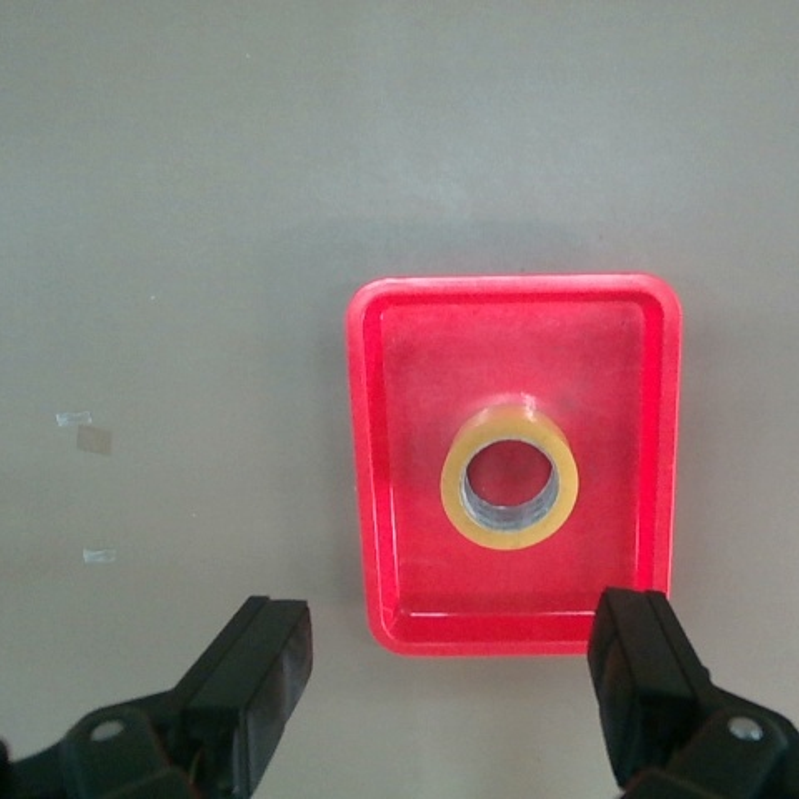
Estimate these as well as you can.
Name the wider object in real life: the red tray at pixel 565,358 or the tape roll.
the red tray
To reach the tape roll, which vertical direction in the picture must the red tray at pixel 565,358 travel?
down
To be horizontally centred in the wrist-camera photo, does the red tray at pixel 565,358 need to move right or left?
left
